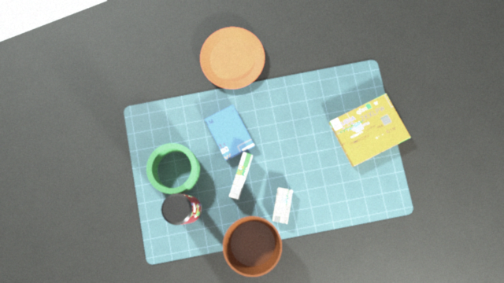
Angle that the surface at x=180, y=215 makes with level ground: 0°
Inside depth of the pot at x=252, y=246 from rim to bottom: 7 cm
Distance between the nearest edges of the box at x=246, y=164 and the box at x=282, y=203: 7 cm
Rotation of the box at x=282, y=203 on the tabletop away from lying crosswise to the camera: 80°
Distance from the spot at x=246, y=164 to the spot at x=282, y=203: 10 cm
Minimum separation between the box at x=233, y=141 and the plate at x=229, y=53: 3 cm
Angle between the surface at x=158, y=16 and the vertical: 90°
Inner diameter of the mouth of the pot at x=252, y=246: 10 cm
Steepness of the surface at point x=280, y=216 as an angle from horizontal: 0°
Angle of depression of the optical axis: 81°
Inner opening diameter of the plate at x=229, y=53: 13 cm
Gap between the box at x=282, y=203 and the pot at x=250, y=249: 1 cm
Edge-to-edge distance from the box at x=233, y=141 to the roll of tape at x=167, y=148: 5 cm
